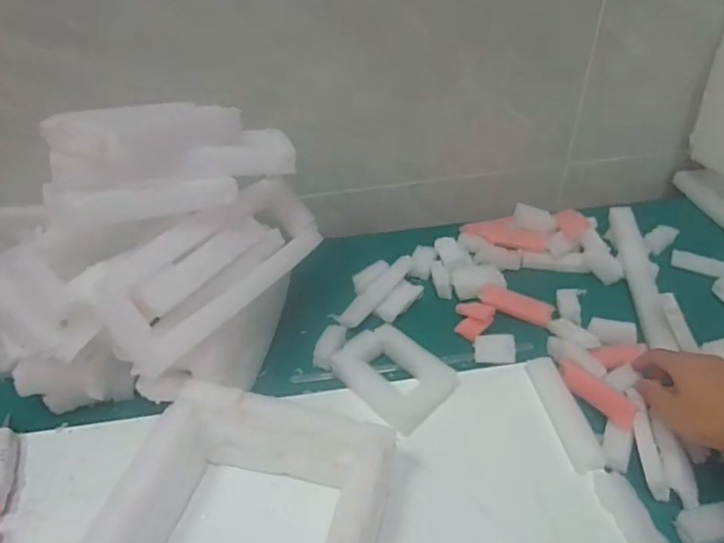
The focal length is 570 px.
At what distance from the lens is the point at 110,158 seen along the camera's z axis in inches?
18.07

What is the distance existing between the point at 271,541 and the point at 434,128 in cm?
55.8

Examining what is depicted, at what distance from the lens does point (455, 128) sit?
0.79 meters

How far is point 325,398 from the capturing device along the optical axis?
583 mm

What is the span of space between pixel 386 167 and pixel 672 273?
0.40 meters

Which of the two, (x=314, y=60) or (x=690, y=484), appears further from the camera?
(x=314, y=60)

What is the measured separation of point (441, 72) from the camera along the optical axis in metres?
0.75

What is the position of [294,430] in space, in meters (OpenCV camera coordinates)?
(-0.057, 0.133, 0.481)

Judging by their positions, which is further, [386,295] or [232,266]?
[386,295]

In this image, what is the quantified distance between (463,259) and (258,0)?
0.39m

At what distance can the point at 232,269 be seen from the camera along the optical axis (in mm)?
546

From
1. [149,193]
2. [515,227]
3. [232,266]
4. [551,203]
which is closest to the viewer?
[149,193]

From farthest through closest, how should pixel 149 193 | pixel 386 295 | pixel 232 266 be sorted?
pixel 386 295 > pixel 232 266 > pixel 149 193

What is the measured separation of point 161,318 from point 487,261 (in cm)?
42.1

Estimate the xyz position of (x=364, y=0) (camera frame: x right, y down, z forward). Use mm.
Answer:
(4, -327, 689)

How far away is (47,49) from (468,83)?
1.644 ft

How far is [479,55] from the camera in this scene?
29.10 inches

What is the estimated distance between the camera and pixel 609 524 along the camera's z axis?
0.48 metres

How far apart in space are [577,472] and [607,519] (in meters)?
0.05

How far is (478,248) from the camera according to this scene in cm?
74.9

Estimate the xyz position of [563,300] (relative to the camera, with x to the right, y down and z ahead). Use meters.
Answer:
(0.240, 0.034, 0.672)

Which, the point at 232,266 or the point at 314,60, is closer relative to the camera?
the point at 232,266

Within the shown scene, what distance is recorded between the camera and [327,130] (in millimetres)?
773
